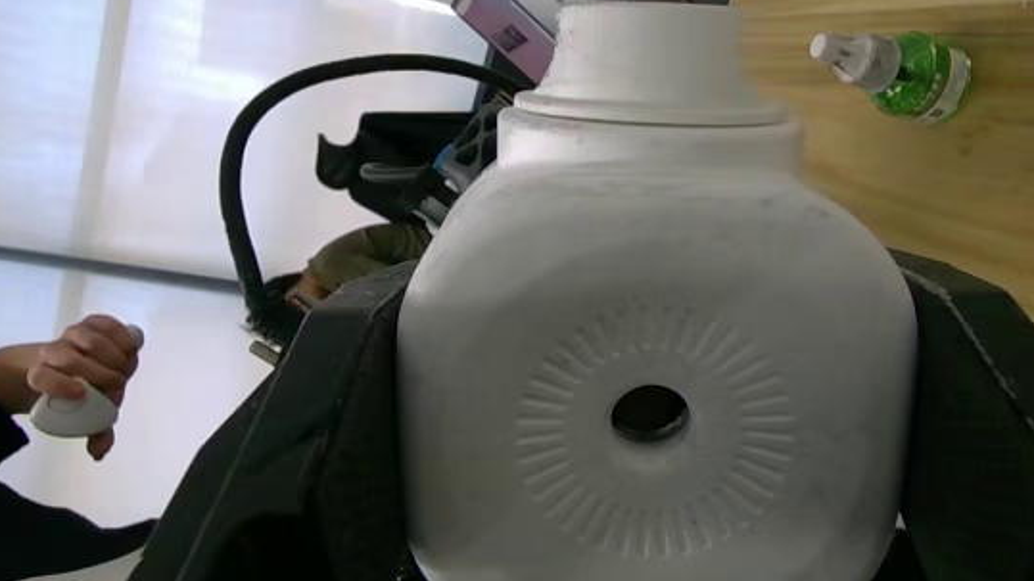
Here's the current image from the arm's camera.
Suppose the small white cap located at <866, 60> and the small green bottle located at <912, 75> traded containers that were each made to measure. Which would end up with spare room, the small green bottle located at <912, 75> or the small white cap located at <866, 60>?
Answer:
the small white cap
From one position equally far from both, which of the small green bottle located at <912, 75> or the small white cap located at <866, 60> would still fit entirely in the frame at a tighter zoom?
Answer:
the small white cap
